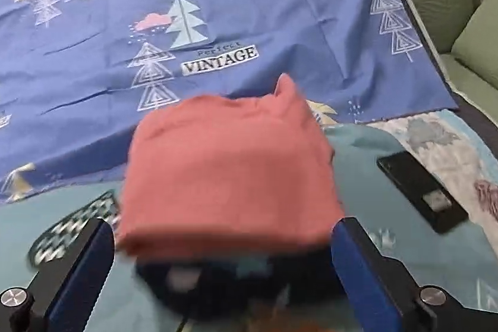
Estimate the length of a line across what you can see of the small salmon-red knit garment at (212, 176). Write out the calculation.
True size ~ 19.0 cm
Opposite edges: (122, 192), (332, 155)
Apparent size = sqrt((332 - 122)**2 + (192 - 155)**2) = 213 px
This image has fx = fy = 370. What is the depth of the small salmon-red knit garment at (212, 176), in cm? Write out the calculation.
Distance from the camera = focal length * true size / apparent size = 370 * 19.0 / 213 = 33.0 cm
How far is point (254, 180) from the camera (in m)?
0.303
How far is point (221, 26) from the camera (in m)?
0.819
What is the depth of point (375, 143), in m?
0.528
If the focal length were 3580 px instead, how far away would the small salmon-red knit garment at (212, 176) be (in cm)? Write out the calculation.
Distance from the camera = focal length * true size / apparent size = 3580 * 19.0 / 213 = 319.3 cm
